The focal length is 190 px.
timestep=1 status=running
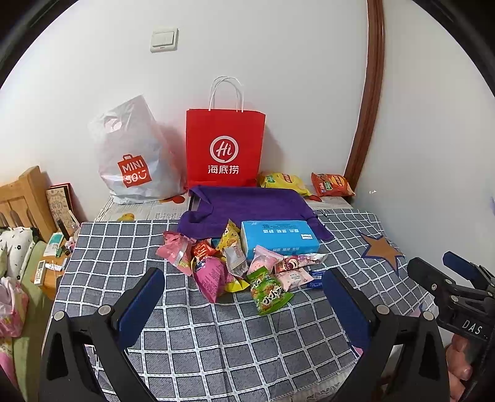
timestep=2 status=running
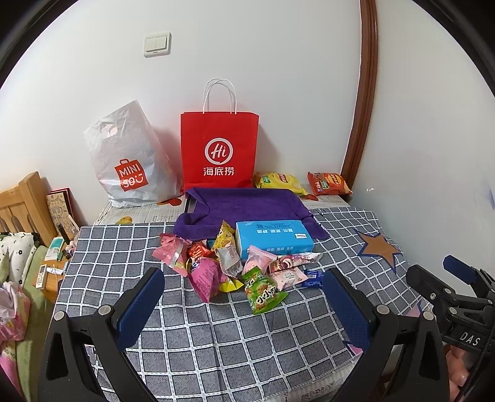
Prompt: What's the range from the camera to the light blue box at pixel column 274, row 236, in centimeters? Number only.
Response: 38.3

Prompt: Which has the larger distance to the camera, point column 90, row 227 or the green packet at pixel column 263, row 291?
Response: point column 90, row 227

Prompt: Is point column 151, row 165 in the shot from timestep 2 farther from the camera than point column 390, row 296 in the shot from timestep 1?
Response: yes

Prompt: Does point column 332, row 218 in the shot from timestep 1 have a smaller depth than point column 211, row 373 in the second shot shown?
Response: no

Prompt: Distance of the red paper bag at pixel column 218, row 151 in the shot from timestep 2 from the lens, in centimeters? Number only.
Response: 55.1

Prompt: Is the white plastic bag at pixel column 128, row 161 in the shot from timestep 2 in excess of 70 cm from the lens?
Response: no

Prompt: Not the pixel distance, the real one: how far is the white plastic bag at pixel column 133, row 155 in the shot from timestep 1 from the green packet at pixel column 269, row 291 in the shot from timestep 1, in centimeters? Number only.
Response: 47.3

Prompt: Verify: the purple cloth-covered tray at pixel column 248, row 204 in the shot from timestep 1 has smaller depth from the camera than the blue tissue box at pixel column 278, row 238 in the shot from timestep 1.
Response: no

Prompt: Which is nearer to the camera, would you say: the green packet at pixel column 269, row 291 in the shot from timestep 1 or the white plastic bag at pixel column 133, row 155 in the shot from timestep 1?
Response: green packet

